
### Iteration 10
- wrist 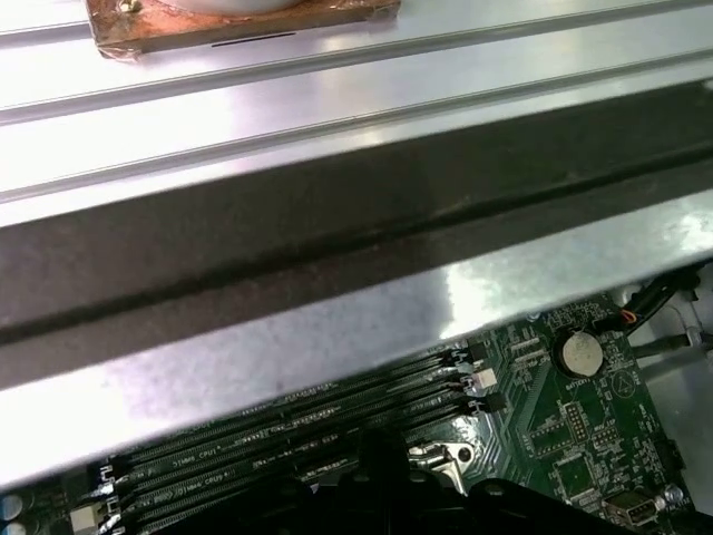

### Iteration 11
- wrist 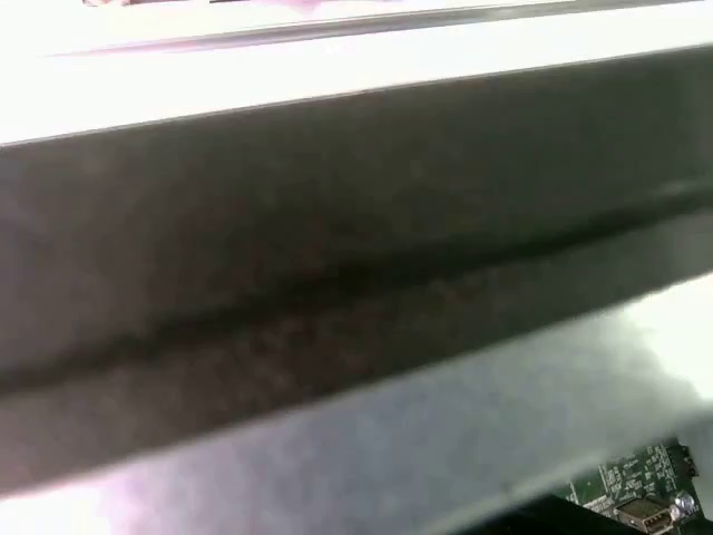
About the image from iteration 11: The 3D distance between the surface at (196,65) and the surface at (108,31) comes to 4 cm.
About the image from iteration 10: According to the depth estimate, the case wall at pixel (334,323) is 4 cm from the camera.
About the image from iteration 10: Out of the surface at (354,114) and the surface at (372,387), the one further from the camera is the surface at (354,114).
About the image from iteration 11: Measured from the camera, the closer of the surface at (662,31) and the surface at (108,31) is the surface at (108,31).
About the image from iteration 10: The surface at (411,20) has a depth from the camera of 25 cm.
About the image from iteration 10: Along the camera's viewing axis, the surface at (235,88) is 22 cm out.
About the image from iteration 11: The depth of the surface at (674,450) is 19 cm.
